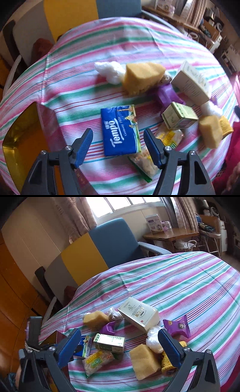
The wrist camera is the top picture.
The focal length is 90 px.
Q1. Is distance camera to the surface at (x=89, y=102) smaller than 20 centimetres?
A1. yes

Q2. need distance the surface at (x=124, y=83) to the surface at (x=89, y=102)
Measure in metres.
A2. about 0.072 metres

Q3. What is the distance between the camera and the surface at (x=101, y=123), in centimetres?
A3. about 15.4 centimetres

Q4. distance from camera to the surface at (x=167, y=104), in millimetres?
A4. about 136 millimetres

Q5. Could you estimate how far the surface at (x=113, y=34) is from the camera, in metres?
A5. about 0.209 metres

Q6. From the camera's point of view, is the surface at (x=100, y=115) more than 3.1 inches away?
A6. yes

